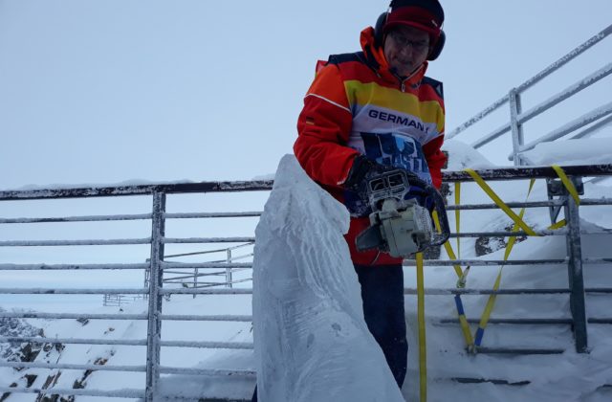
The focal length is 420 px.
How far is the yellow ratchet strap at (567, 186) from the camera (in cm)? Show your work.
Opposite edges: (554, 165), (579, 205)
Physical size ≈ 25.5 cm
Apparent size = √((579 − 554)² + (205 − 165)²) = 47 px
Distance from the camera = focal length × physical size / apparent size = 420 × 25.5 / 47 = 227.9 cm
